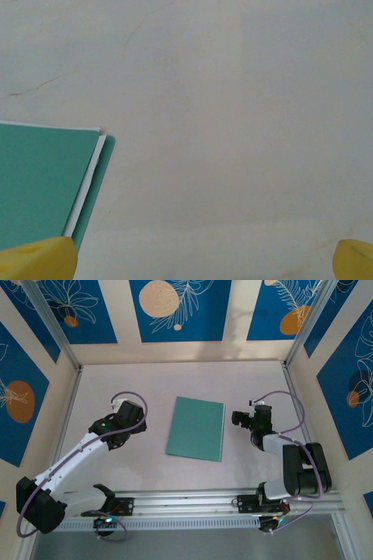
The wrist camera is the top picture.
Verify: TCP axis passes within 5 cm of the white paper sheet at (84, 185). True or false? False
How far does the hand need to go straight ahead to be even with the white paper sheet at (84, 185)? 8.2 cm
